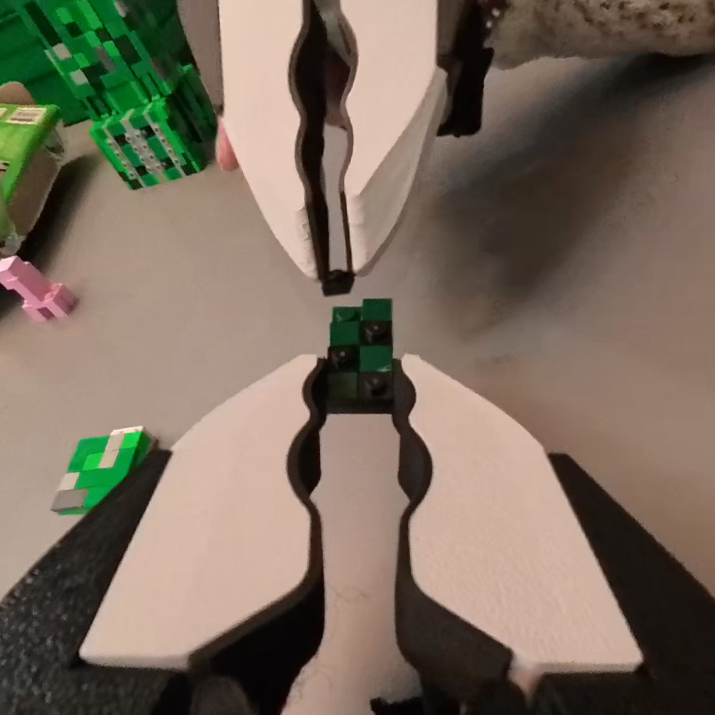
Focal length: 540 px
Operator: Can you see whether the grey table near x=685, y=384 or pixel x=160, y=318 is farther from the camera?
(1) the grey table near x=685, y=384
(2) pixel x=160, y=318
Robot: 2
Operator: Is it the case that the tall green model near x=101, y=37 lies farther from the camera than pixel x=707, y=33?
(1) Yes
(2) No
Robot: 1
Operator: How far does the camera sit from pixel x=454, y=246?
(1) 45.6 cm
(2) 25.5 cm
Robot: 2
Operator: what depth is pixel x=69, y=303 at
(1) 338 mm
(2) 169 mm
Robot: 1
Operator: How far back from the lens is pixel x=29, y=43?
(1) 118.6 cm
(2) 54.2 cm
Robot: 2
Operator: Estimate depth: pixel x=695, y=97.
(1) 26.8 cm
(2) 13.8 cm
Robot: 1
